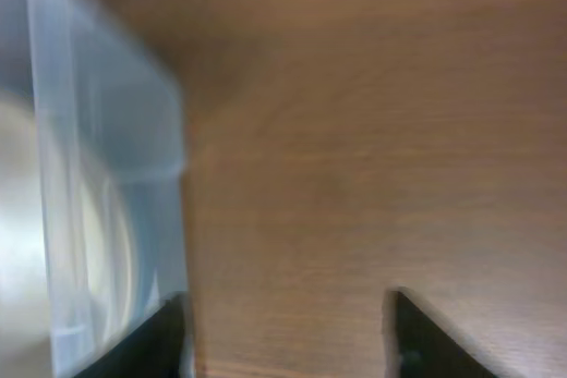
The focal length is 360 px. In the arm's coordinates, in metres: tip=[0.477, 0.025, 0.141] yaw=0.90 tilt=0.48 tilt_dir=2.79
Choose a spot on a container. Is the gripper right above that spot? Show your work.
Container: at (37, 56)
Where the gripper would land: (316, 238)
Gap right in the picture ~ -0.087 m
Gap up in the picture ~ 0.078 m
Picture right, in the arm's axes = (cos(yaw), sin(yaw)) = (cos(0.90), sin(0.90)) = (0.622, 0.783)
Picture up, in the arm's axes = (-sin(yaw), cos(yaw)) = (-0.783, 0.622)
Move = gap right * picture right + gap up * picture up = -0.087 * (0.622, 0.783) + 0.078 * (-0.783, 0.622) = (-0.115, -0.020) m
Target = tip + move = (0.477, 0.025) + (-0.115, -0.020) = (0.362, 0.005) m
Length of the move = sqrt((-0.115)**2 + (-0.020)**2) = 0.117 m
Lined up (within 0.02 m)? 0.117 >= 0.02, so no
